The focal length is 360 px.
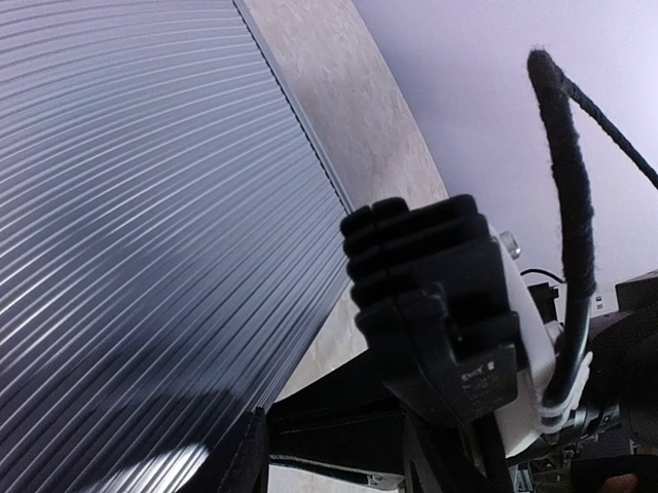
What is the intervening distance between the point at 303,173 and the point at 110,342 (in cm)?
10.7

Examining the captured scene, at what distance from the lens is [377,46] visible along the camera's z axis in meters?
0.543

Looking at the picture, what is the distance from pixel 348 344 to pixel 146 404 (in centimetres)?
19.2

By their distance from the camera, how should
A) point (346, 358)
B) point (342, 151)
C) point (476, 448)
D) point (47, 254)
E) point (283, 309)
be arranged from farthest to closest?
point (342, 151)
point (346, 358)
point (283, 309)
point (476, 448)
point (47, 254)

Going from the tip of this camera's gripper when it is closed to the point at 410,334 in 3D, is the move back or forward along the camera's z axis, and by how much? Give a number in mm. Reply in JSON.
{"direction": "back", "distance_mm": 44}

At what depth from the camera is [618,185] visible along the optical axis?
49.8 centimetres

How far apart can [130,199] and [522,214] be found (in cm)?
66.8

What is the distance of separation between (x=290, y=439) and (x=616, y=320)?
14.8cm

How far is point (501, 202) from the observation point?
61.7 centimetres

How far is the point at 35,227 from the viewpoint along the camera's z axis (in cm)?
6.1

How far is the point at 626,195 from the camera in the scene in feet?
1.638

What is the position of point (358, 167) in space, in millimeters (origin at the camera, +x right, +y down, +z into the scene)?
(26, -74, 336)

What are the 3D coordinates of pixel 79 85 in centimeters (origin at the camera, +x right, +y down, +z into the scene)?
(-6.8, -4.4, 7.6)

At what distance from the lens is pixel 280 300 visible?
0.123 m

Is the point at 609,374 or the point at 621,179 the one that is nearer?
the point at 609,374

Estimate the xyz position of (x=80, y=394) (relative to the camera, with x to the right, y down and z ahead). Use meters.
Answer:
(-0.054, 0.032, 0.061)

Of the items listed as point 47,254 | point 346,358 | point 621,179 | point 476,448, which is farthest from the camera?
point 621,179

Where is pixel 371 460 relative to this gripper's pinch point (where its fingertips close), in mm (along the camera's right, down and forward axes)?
(11, 15, 4)

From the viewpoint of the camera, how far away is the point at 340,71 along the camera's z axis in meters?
0.364

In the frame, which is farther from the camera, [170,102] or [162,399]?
[170,102]

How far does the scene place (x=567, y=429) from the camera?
11.3 cm

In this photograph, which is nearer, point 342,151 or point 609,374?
point 609,374

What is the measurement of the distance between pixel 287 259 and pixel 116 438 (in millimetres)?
84

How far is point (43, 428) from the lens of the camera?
5.1 centimetres

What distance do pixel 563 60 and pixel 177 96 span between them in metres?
0.601

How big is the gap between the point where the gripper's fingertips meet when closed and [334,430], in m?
0.017

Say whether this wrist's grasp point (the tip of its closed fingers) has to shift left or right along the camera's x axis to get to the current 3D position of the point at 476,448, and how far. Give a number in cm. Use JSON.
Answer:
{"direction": "right", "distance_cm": 4.5}
